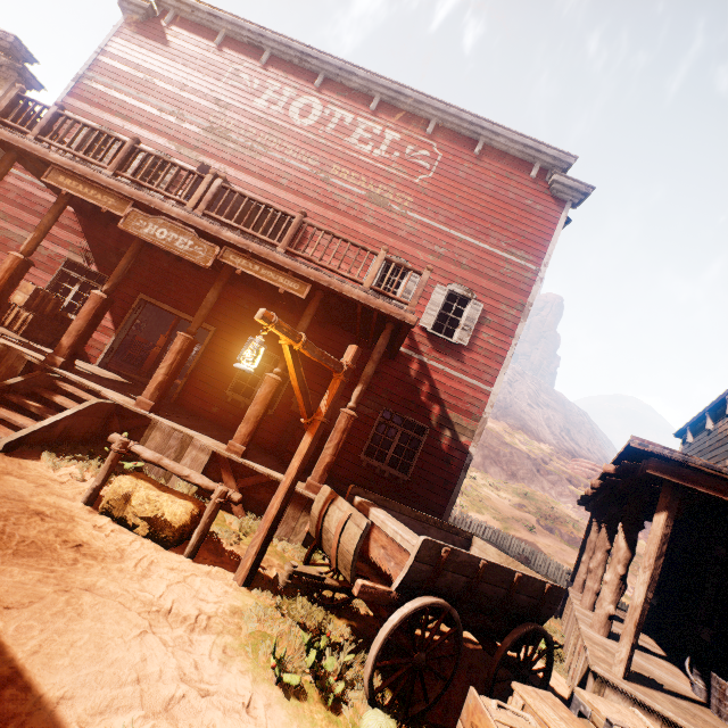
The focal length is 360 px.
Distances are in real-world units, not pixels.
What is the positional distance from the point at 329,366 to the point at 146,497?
9.46ft

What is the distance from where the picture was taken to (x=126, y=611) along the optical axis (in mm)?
3252

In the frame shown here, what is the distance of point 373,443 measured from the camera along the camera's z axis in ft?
32.5

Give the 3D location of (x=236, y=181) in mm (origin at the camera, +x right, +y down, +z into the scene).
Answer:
(-3925, -5599, 11164)

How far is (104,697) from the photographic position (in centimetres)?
240

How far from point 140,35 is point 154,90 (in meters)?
2.28

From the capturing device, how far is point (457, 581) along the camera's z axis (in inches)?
155

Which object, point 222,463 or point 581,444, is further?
point 581,444

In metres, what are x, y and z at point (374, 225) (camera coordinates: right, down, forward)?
(0.33, -4.19, 11.02)

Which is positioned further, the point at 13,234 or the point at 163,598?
the point at 13,234

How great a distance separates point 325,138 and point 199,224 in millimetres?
6485

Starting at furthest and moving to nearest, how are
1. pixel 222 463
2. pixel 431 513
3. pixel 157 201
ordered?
1. pixel 431 513
2. pixel 157 201
3. pixel 222 463

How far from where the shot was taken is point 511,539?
24.1 metres

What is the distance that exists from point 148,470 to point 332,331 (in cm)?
555

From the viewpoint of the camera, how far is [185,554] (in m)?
4.57

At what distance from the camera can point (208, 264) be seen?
280 inches

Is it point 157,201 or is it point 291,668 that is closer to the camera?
point 291,668

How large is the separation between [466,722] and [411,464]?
6.44 metres

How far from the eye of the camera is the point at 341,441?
7008 millimetres

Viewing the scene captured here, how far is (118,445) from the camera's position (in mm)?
4816

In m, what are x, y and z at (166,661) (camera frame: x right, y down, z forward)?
(-1.58, 2.38, 2.91)

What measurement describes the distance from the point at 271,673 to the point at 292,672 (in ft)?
0.63

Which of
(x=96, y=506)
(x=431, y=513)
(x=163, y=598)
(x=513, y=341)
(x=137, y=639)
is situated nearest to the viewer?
(x=137, y=639)
